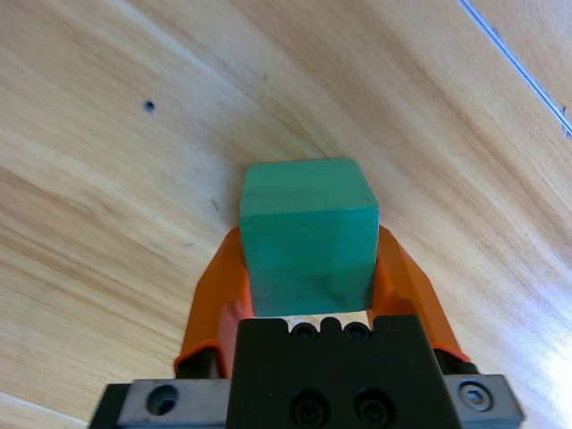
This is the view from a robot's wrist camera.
Question: How broad is the green cube? In inches, please.
Answer: ~1.5 inches

Question: How long is the green cube, as best you can tell? In inches, please.
Answer: ~2.2 inches

